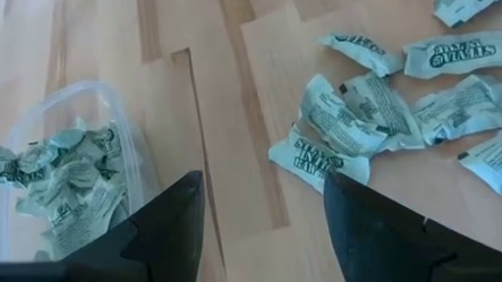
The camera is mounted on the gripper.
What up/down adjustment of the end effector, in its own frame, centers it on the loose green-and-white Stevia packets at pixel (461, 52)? 24 millimeters up
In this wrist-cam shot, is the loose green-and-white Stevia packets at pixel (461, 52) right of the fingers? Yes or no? yes
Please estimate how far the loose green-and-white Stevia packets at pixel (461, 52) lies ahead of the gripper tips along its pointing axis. roughly 111 millimeters
